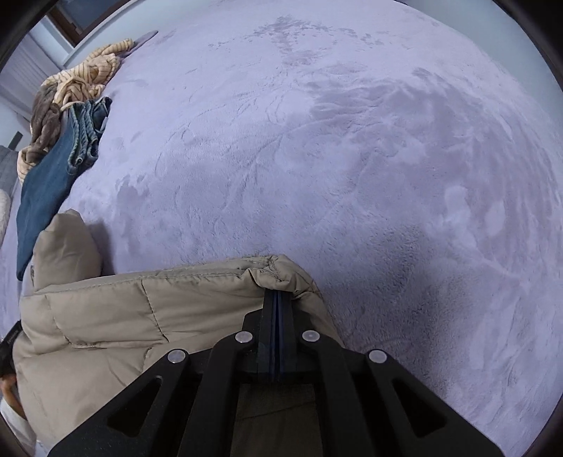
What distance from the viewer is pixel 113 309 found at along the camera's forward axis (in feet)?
0.341

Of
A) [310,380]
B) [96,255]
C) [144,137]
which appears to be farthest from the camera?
[144,137]

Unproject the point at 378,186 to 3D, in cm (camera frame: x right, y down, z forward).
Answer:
(5.8, -3.0, 11.0)

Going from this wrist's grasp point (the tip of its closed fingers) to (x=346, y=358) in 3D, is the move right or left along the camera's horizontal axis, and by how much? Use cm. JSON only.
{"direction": "right", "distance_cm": 2.5}

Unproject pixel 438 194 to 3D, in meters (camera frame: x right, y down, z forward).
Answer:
(0.097, -0.027, 0.101)

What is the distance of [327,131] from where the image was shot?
0.127 m

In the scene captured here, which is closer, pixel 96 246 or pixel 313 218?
pixel 313 218

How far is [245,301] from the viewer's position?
10.5cm

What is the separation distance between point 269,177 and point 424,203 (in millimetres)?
93

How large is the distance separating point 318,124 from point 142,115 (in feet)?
0.792

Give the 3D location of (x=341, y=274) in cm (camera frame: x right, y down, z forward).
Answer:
(3.2, 1.7, 10.2)

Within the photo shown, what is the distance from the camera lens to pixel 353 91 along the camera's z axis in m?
0.136

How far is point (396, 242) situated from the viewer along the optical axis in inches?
3.95

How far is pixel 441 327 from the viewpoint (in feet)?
0.269

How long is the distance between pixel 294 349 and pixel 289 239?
57 millimetres

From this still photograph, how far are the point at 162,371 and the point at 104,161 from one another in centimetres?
28.3

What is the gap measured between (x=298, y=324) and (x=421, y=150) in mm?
130

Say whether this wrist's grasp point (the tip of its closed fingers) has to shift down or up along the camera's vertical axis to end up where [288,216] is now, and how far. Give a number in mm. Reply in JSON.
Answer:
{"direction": "up", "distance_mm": 49}

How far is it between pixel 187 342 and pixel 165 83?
347 mm

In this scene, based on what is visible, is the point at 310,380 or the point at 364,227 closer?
the point at 310,380

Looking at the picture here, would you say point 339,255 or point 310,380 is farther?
point 339,255

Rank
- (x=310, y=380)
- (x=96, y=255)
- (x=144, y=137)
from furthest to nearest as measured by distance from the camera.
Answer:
1. (x=144, y=137)
2. (x=96, y=255)
3. (x=310, y=380)

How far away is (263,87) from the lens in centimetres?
16.4

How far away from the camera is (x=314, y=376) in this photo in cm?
6.3

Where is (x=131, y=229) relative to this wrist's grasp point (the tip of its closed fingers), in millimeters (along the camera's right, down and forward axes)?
(-105, -44, 2)

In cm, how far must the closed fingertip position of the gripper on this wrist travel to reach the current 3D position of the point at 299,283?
3.5

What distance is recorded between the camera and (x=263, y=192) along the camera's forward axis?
122 millimetres
